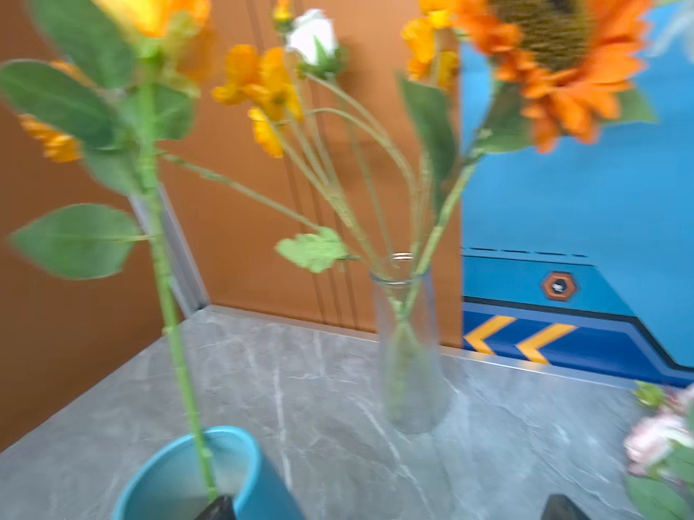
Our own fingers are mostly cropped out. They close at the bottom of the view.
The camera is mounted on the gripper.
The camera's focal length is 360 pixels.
[INFO] the stem at (149, 171) side-to-side offset from the jaws: Left: 13 centimetres
[INFO] the sunflower at (564, 47) L/R of the jaws: Right
[INFO] Fingers up or down in cam image for the sunflower at (564, 47): Up
[INFO] fingertip distance (the pink-bloomed flower at (663, 430)): 39 centimetres
